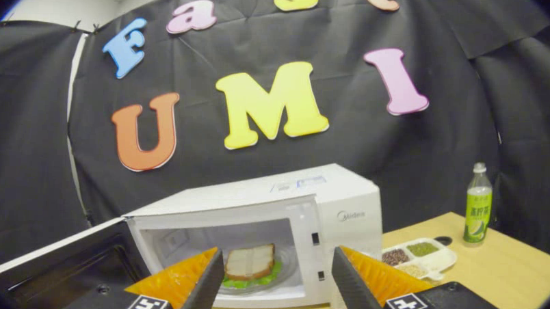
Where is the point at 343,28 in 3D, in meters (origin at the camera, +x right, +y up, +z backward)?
(0.272, 0.570, -0.704)

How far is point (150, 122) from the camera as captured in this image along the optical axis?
72.0cm

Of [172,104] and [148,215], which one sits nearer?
[148,215]

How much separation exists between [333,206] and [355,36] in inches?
30.54

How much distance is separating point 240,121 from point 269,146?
14.0 cm

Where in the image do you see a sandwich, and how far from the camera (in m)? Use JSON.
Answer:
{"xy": [249, 262], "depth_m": 0.419}

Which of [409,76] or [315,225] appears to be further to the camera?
[409,76]

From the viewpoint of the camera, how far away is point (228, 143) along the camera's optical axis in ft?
2.379

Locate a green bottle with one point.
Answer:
(476, 203)

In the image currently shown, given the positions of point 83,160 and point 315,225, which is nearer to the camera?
point 315,225

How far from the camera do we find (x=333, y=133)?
0.695 meters

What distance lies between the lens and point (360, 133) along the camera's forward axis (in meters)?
0.680

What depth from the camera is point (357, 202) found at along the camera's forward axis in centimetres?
25.8

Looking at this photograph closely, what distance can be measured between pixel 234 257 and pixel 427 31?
119.9 centimetres

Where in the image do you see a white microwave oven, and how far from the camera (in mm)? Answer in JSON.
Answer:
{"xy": [309, 202], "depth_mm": 289}

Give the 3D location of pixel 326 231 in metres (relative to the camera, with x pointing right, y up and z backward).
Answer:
(0.068, -0.113, -0.264)

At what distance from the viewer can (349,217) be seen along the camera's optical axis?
260mm

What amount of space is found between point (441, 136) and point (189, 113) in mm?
924

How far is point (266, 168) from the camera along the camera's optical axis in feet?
2.344

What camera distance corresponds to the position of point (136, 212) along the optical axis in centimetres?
34.0
